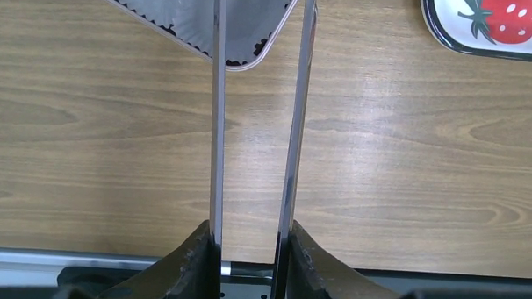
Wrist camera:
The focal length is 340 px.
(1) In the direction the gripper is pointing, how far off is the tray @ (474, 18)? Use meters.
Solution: The tray @ (474, 18) lies ahead of the gripper tips, along the gripper axis, by 0.157 m.
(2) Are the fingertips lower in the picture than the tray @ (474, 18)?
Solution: Yes.
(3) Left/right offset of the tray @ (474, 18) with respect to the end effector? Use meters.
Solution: The left-right offset of the tray @ (474, 18) with respect to the end effector is 0.155 m to the right.
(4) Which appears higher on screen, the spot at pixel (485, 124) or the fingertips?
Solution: The spot at pixel (485, 124) is higher in the picture.
